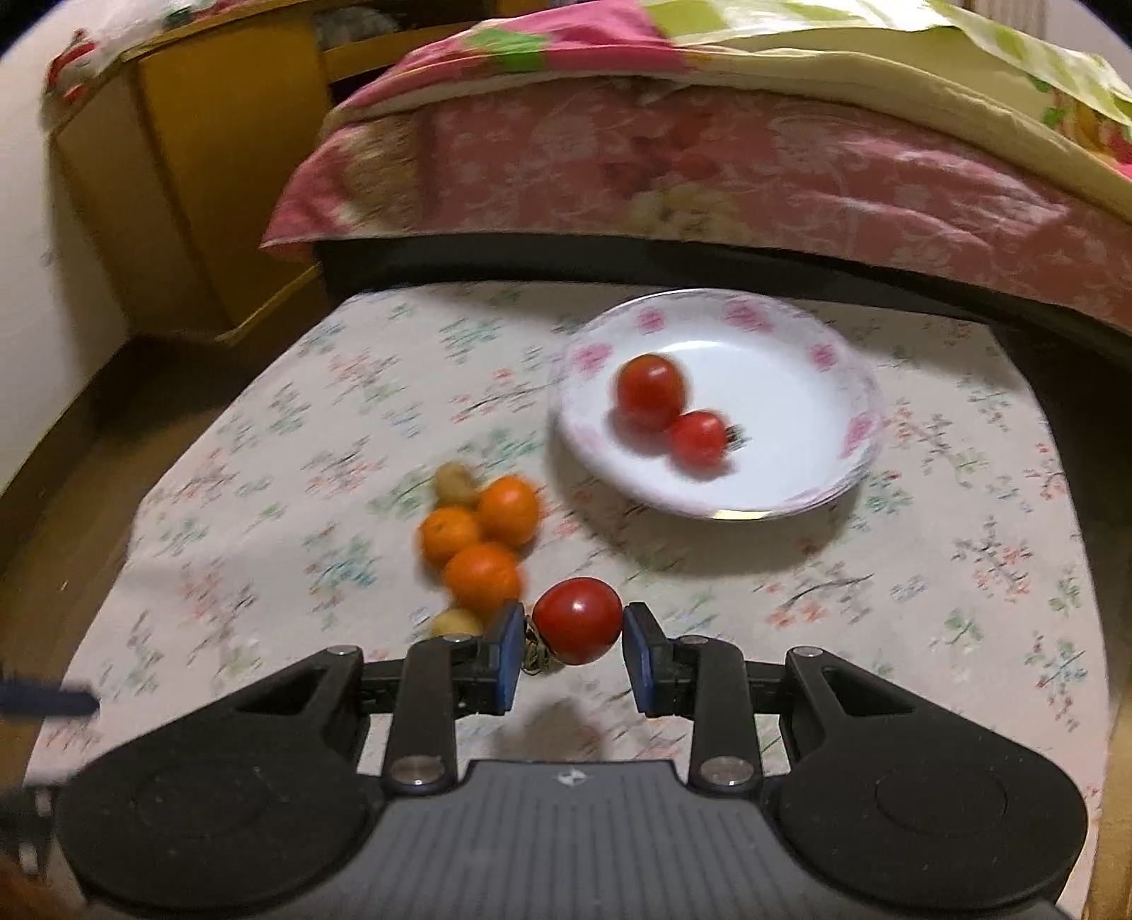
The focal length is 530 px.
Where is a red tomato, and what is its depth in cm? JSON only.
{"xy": [577, 620], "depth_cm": 14.0}
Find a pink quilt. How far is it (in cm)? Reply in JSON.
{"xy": [708, 163], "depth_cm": 29.6}
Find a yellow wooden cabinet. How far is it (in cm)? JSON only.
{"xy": [185, 170], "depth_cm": 49.3}
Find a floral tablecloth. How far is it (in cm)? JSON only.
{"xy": [284, 510], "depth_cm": 28.3}
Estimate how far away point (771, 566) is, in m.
0.239
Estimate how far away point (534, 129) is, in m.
0.320
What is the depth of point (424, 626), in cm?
23.8
